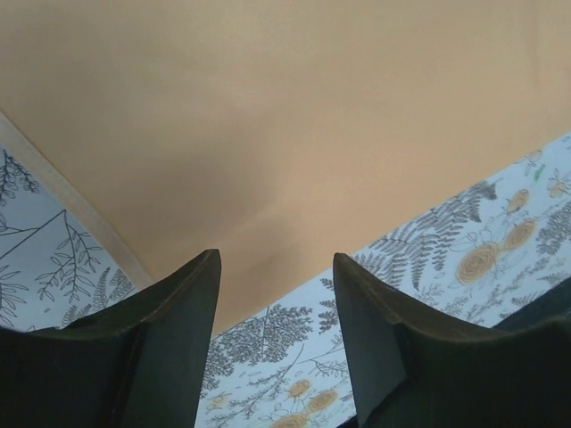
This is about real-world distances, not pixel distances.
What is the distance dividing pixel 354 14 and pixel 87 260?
16.2 centimetres

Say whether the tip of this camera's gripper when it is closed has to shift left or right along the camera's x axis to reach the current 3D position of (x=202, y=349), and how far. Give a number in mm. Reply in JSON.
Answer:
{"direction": "left", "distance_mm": 25}

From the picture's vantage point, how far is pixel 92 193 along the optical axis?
0.486 feet

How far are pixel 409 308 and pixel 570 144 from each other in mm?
239

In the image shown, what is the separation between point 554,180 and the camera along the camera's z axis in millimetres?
254

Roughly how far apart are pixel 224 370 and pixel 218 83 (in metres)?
0.19

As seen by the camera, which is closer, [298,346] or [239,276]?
[239,276]

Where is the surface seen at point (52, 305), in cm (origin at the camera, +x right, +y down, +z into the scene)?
(-11.1, 4.3, 16.9)

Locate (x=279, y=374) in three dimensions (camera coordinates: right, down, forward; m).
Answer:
(0.001, 0.119, 0.264)

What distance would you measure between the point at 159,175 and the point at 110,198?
0.02m

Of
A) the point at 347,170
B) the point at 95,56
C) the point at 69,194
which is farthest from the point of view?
the point at 347,170

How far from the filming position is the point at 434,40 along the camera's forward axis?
165 millimetres

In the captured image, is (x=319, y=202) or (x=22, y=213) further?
(x=319, y=202)

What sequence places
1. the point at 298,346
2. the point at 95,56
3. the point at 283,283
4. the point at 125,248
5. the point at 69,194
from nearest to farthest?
the point at 95,56 < the point at 69,194 < the point at 125,248 < the point at 283,283 < the point at 298,346

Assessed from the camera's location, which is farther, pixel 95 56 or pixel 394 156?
pixel 394 156

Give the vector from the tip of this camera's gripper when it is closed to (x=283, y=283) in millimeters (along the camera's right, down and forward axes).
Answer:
(4, 22, 65)

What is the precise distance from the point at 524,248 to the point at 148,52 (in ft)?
1.02

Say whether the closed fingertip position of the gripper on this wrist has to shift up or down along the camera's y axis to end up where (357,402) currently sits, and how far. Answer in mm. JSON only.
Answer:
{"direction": "down", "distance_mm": 38}

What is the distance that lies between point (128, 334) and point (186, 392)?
0.156 feet

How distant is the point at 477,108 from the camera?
0.20 metres

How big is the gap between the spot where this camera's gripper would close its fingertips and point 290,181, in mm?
47

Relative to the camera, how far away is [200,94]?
5.60 inches

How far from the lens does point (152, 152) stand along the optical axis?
0.15 meters

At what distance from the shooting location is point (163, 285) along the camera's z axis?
0.331 feet

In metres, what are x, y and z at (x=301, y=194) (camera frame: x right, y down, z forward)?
(0.012, -0.012, 0.185)

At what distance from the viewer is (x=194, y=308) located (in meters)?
0.11

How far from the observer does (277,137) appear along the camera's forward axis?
6.43 inches
